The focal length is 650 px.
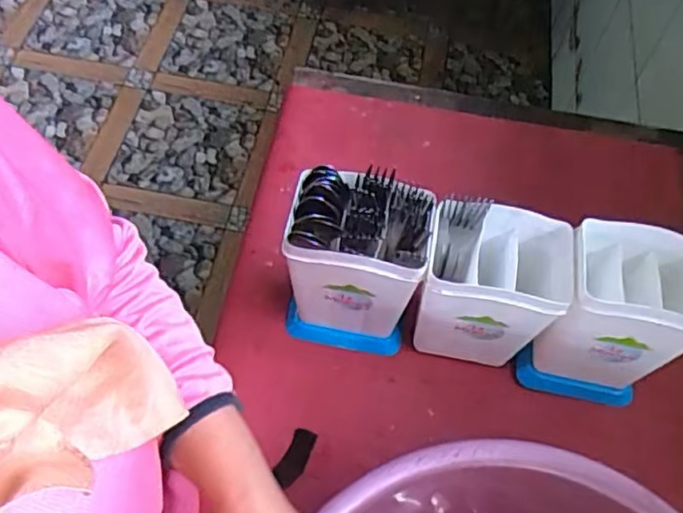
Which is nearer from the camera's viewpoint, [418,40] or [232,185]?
[232,185]

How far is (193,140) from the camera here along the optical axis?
66.03 inches

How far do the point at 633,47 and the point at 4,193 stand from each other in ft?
5.450

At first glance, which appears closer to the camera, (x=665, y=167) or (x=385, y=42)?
(x=665, y=167)

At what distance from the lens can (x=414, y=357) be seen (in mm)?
664

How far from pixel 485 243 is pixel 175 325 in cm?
32.3

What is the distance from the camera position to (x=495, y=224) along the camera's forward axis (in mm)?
583

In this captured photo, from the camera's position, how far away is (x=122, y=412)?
0.274 metres

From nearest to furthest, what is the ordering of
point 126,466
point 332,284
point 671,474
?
point 126,466 → point 332,284 → point 671,474

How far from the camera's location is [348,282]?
1.844ft

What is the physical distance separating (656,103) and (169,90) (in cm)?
123.5

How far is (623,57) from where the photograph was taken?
1.671 m

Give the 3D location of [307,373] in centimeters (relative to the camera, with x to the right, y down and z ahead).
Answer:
(-3.5, 12.1, 66.6)

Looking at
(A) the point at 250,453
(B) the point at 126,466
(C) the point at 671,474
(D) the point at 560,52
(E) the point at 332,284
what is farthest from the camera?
(D) the point at 560,52

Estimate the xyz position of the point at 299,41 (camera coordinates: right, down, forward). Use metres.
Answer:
(-0.122, -0.631, 1.895)

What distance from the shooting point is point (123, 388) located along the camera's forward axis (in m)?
0.268

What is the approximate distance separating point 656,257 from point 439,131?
1.068 ft

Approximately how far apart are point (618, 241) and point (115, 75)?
5.100 ft

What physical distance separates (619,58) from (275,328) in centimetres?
141.5

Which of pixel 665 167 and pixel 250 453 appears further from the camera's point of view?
pixel 665 167

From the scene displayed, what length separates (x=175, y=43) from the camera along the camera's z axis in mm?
1839

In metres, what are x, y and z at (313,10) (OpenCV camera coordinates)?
(-0.082, -0.728, 1.910)

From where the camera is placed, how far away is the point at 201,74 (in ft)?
5.904
